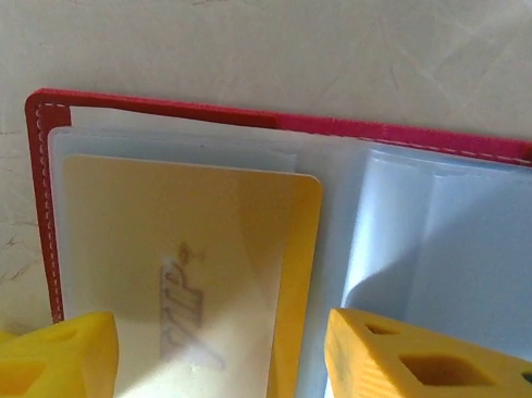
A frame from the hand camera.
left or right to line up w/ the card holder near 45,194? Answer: left
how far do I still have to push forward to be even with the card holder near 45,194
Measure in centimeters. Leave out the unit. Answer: 3.0
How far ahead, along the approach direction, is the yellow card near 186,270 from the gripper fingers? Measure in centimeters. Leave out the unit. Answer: 1.0
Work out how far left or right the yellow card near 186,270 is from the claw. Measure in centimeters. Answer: 0.8 to the left
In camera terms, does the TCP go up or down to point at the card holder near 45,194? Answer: up
